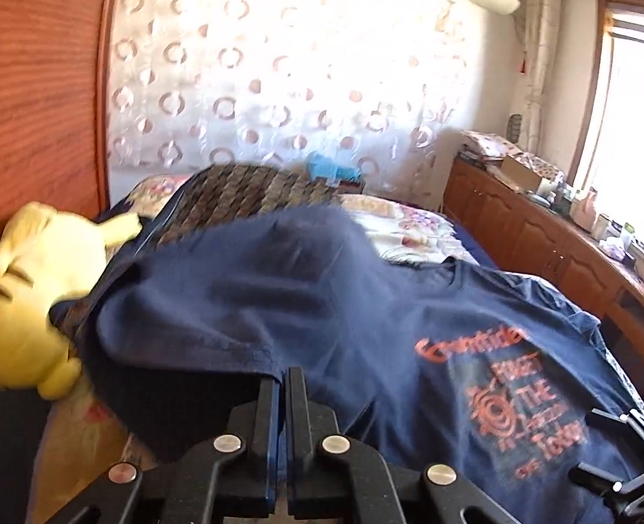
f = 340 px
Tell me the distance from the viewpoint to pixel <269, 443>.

7cm

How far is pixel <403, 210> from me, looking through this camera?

155cm

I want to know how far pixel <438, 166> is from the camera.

221cm

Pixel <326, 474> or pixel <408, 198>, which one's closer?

pixel <326, 474>

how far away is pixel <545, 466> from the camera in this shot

22cm

